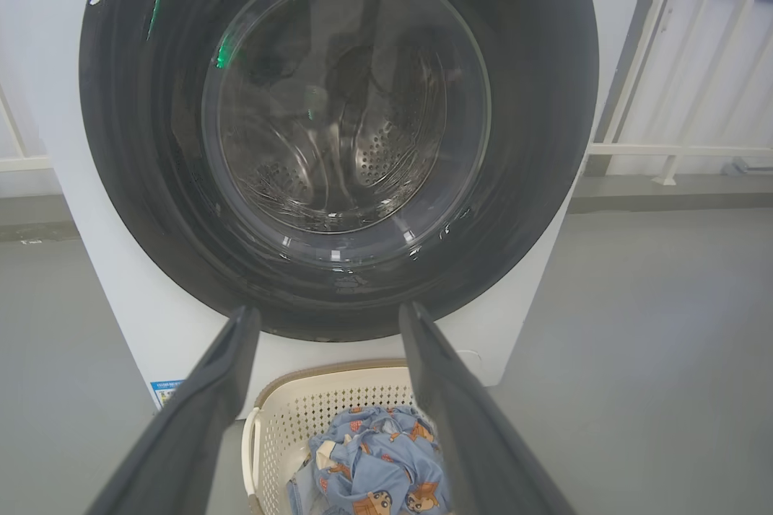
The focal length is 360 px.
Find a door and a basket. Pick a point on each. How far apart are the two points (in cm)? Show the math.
Door: at (115, 181), depth ≈ 32.6 cm
Basket: at (310, 412), depth ≈ 54.4 cm
Offset across the image ≈ 34.8 cm
Depth offset = 54.4 − 32.6 = 21.8 cm
Total distance = √(offset across the image² + depth offset²) = √(34.8² + 21.8²) = 41.1 cm
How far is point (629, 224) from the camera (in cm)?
122.2
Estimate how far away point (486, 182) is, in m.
0.400
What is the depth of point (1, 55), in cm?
82.2
